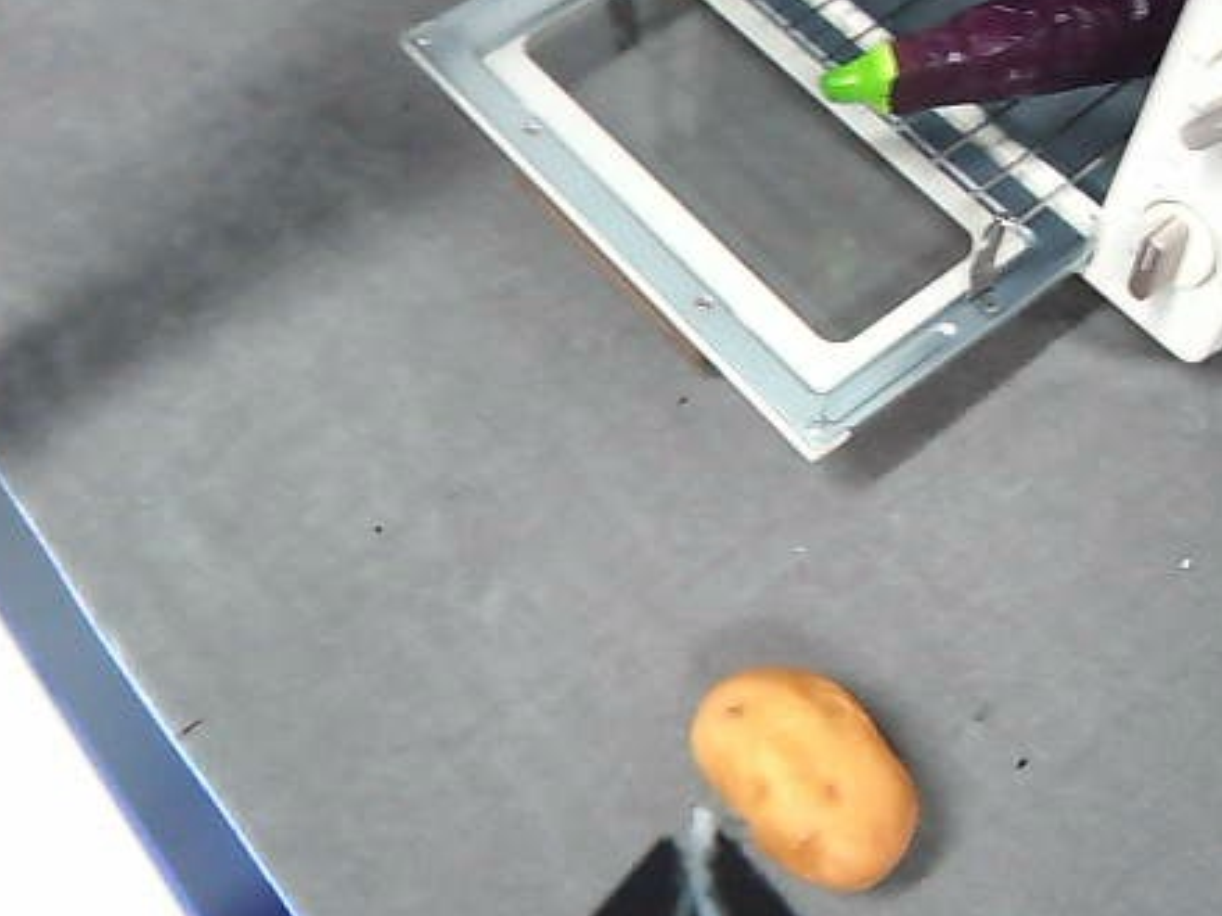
> If the camera swivels sideways, in which direction, left or right, does the eggplant get centred before it is lost?
right
> Is the eggplant neither right of the centre nor in the exact middle of the photo?
no
> Could the gripper sweep through the whole left half of the photo and hit the green cap at (864, 79)?
no
